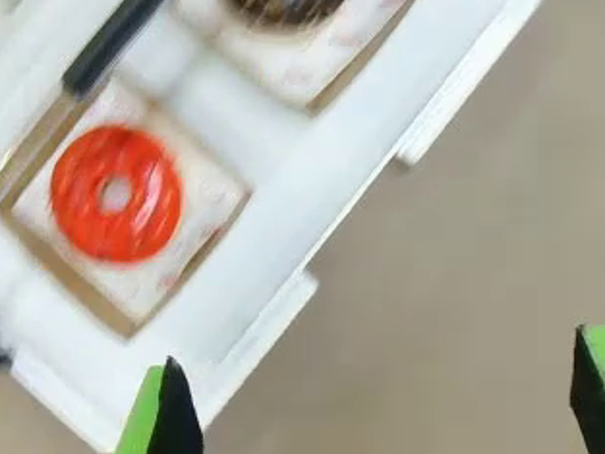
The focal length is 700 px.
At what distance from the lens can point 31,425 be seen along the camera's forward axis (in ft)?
1.565

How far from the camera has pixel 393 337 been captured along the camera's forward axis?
476mm

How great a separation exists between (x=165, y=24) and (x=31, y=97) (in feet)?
0.364

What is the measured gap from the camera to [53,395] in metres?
0.453

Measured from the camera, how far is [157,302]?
1.536 feet

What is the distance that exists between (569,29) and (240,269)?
0.960 ft

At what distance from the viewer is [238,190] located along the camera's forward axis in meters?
0.469

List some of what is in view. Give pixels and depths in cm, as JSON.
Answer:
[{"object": "red donut", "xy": [116, 192], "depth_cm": 44.5}]

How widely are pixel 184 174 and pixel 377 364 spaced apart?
7.27 inches

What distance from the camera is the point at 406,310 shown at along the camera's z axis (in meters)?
0.476

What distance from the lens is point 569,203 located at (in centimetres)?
47.4

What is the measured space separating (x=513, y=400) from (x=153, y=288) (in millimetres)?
262

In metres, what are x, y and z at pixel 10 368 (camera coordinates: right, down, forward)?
(-0.198, 0.099, 0.445)

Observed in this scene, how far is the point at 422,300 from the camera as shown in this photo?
1.560 ft

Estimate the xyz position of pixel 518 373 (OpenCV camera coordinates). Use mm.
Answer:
(152, 106, 473)
